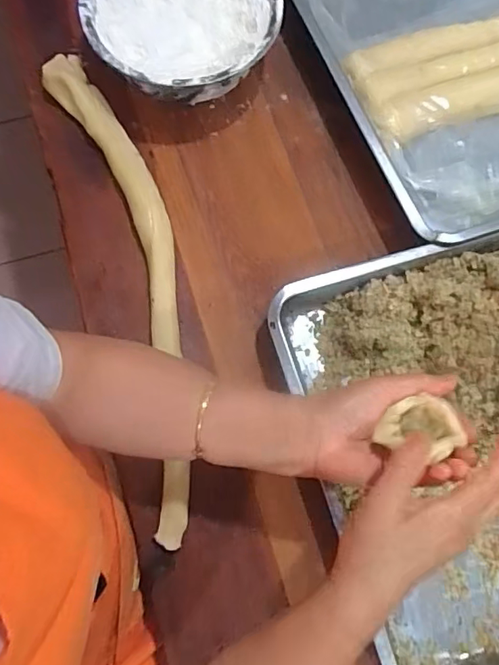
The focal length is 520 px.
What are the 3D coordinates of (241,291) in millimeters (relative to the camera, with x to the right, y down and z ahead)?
(-9, -45, 572)

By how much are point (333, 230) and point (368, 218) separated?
0.142 feet

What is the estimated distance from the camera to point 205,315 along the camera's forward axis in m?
0.562

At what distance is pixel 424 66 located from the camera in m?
0.627

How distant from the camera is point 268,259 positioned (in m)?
0.588

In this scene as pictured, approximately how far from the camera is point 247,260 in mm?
584

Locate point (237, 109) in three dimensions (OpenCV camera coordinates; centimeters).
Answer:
(-1.5, -27.9, 63.8)

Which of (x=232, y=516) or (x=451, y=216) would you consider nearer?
(x=232, y=516)

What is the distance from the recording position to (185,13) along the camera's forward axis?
62.5 centimetres

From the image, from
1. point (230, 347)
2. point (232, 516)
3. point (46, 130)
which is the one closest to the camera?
point (232, 516)

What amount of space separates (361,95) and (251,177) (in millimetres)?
161

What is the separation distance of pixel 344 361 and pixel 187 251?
21.3 centimetres

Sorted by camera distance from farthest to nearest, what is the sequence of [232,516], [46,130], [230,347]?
1. [46,130]
2. [230,347]
3. [232,516]

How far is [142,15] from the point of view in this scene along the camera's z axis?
1.963 ft

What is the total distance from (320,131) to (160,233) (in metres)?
0.245

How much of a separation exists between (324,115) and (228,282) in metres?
0.252

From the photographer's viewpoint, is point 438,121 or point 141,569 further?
point 438,121

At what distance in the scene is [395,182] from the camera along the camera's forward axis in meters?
0.577

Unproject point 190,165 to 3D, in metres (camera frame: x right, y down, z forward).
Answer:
(-0.071, -0.201, 0.614)

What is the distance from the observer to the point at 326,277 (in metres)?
0.534

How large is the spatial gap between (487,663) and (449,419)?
0.251m

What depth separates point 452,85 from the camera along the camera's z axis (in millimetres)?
628
